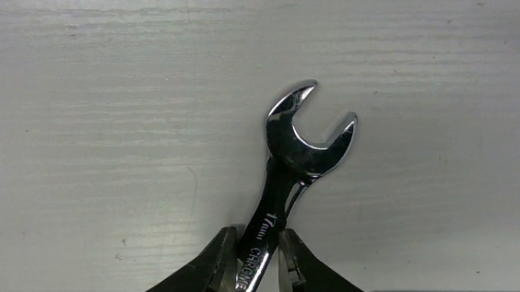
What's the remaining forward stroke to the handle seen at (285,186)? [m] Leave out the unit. 0.010
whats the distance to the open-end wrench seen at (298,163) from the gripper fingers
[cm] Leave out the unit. 3.5
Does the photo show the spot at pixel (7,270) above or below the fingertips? below
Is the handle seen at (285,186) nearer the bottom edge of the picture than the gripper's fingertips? no
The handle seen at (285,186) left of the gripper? no
